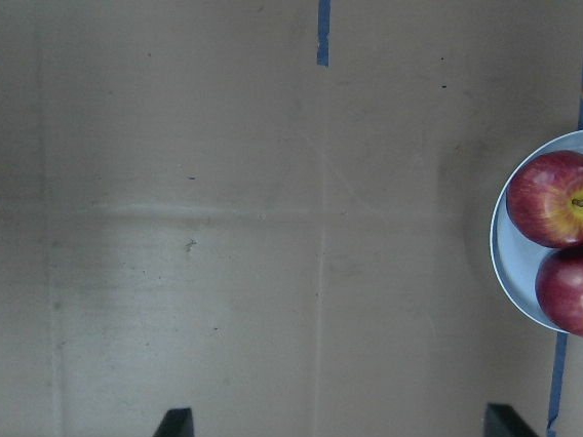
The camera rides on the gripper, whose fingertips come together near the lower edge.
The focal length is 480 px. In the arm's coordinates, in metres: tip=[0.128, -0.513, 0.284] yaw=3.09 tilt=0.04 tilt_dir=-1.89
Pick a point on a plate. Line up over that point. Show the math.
Plate: pixel (509, 262)
Spot straight below the gripper: (313, 290)
Error right in the picture ≈ 0.178 m
Error up in the picture ≈ 0.023 m
Picture right, in the arm's axes = (cos(yaw), sin(yaw)) = (cos(3.09), sin(3.09)) = (-0.999, 0.052)
Picture up, in the arm's axes = (-sin(yaw), cos(yaw)) = (-0.052, -0.999)
Move = error right × picture right + error up × picture up = 0.178 × (-0.999, 0.052) + 0.023 × (-0.052, -0.999) = (-0.179, -0.014) m
Goal = tip + move = (0.128, -0.513) + (-0.179, -0.014) = (-0.051, -0.527) m
Length of the move = √((-0.179)² + (-0.014)²) = 0.180 m
Lined up already (within 0.02 m)? 0.180 ≥ 0.02, so no
